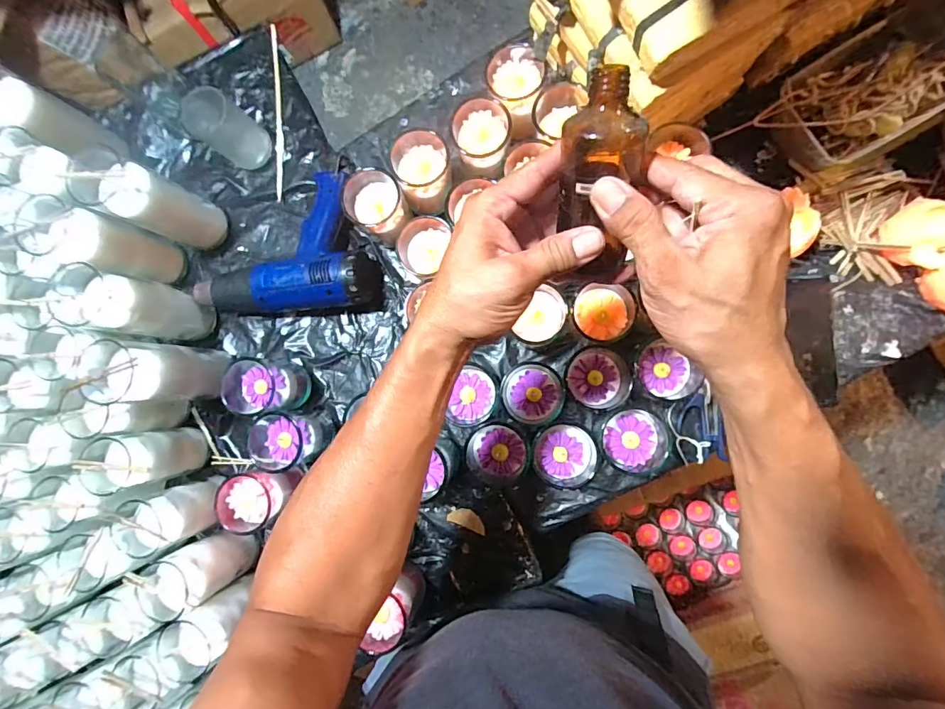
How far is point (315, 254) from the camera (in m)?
0.562
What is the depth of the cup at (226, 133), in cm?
62.0
